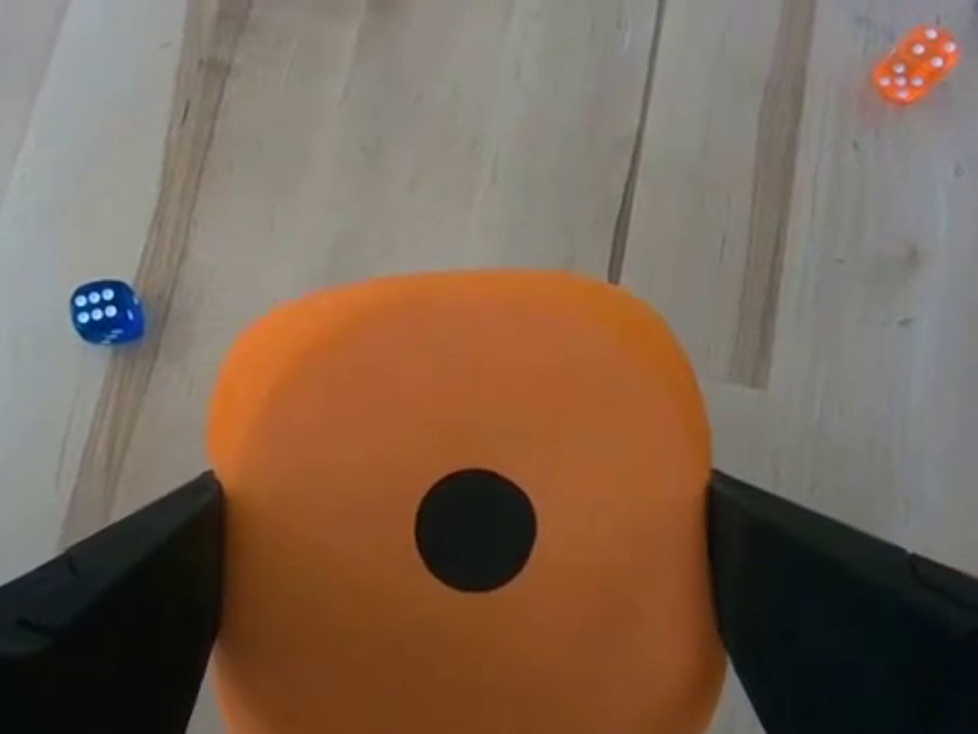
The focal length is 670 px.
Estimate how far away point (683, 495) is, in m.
0.097
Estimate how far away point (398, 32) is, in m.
0.195
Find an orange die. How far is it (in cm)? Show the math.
Position in the image: (921, 60)
Edge pixels: (897, 45), (935, 83)
Size in pixels = sqrt((935 - 897)**2 + (83 - 45)**2) = 54 px
Physical size ~ 1.5 cm
Depth = focal length * physical size / size in pixels = 670 * 1.5 / 54 = 18.6 cm
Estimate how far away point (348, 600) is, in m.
0.095
